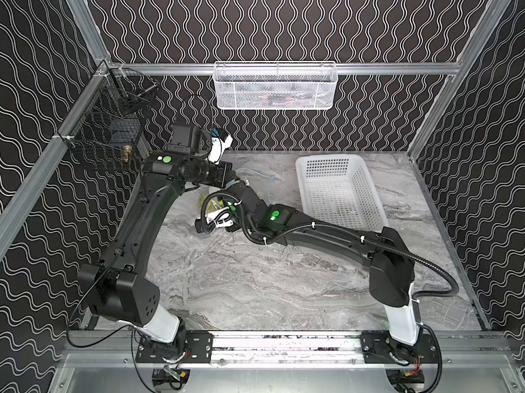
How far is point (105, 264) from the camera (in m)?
0.431
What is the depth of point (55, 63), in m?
0.726
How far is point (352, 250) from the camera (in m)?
0.509
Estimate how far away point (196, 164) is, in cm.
63.8
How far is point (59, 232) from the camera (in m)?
0.745
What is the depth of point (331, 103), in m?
0.940
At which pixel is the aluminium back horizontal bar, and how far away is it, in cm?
(113, 68), 92.7 cm
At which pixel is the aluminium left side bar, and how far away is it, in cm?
(45, 160), 66.6 cm
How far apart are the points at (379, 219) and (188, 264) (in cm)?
64.5
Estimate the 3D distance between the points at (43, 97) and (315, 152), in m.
0.974
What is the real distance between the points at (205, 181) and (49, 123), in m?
0.433
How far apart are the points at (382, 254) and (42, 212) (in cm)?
79.4
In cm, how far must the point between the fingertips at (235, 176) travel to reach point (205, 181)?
12.8
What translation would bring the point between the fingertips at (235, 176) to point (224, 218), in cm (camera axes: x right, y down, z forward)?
-1.8, 10.6, -8.7
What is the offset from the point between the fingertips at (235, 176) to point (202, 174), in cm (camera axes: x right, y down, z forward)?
-6.2, -0.3, -13.5
